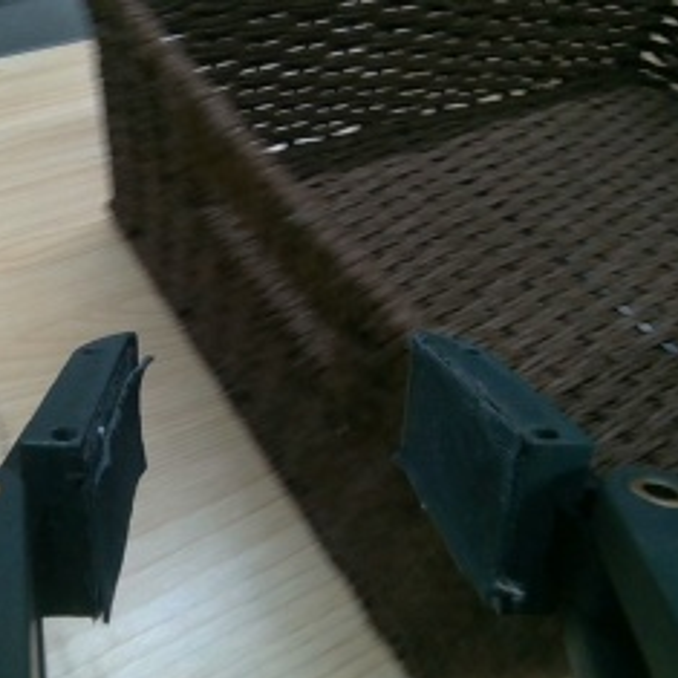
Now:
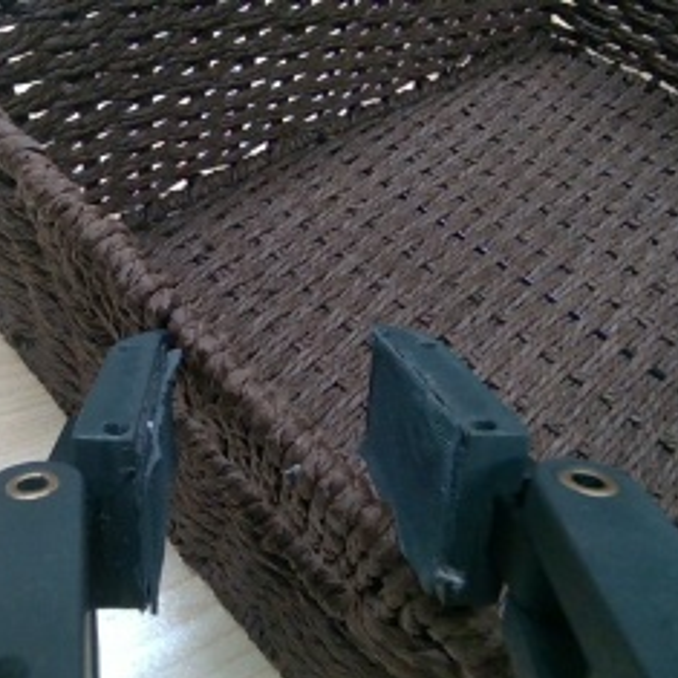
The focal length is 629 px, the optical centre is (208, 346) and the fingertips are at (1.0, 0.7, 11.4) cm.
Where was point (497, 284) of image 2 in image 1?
[534, 260]
